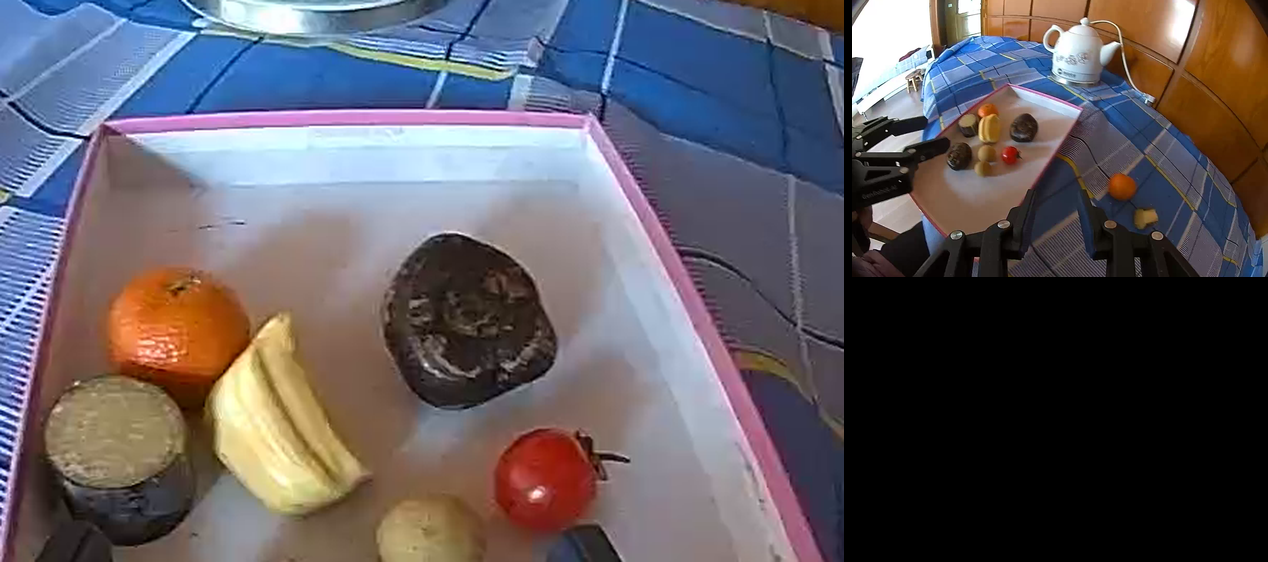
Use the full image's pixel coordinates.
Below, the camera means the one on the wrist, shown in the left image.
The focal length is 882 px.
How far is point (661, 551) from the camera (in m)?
0.216
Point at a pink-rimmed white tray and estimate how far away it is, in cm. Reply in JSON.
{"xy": [618, 311], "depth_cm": 28.1}
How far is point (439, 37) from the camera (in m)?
0.428
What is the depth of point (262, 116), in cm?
31.4
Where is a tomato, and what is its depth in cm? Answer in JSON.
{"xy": [545, 481], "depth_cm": 20.8}
